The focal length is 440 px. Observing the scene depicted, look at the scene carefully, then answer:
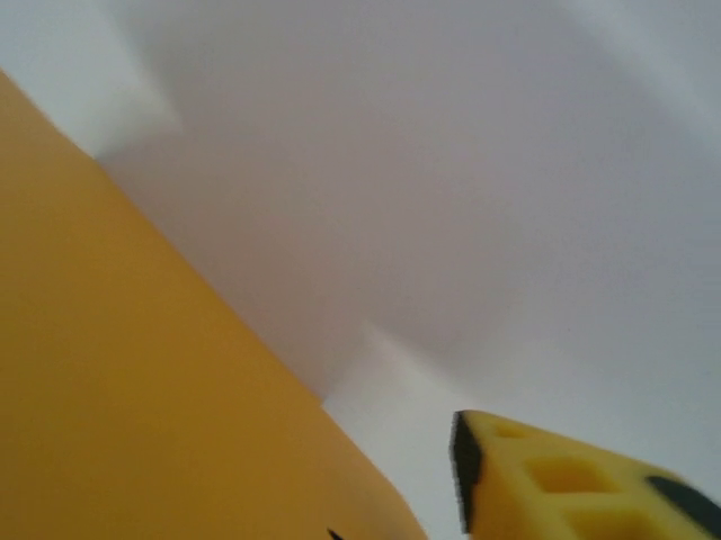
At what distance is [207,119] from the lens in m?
0.201

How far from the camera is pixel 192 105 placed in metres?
0.201

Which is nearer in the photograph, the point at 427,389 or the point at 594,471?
the point at 594,471

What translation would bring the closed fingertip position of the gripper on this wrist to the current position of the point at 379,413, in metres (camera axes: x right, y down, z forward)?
(0.006, 0.028, 0.101)

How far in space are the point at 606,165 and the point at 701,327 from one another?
0.083 m

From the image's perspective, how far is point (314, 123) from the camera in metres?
0.199

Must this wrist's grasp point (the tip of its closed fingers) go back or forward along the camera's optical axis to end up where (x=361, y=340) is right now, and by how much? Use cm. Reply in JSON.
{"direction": "forward", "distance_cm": 10.2}

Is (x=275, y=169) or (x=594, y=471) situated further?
(x=275, y=169)

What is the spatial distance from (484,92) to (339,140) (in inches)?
2.72

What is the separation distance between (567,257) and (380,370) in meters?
0.097

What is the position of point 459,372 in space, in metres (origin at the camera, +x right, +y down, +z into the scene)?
(0.042, 0.046, 0.194)

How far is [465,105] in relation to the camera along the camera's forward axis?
0.198 metres

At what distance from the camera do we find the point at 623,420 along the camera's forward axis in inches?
7.53

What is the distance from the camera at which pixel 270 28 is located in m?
0.201

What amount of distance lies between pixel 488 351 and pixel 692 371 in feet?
0.294

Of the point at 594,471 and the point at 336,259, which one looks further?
the point at 336,259

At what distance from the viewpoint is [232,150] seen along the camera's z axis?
0.200 meters

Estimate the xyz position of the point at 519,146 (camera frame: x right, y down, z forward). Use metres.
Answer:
(0.070, -0.055, 0.197)

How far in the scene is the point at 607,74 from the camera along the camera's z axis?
0.196 m

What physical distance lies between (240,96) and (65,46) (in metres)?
0.086

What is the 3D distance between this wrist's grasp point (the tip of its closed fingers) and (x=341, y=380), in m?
0.103

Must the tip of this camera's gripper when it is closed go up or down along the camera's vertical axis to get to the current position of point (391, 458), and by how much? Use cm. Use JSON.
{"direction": "down", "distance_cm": 4.8}

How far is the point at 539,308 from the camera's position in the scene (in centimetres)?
19.4

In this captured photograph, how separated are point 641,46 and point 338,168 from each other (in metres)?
0.147

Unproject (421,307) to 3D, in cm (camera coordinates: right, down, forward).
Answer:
(2.6, 1.7, 19.6)
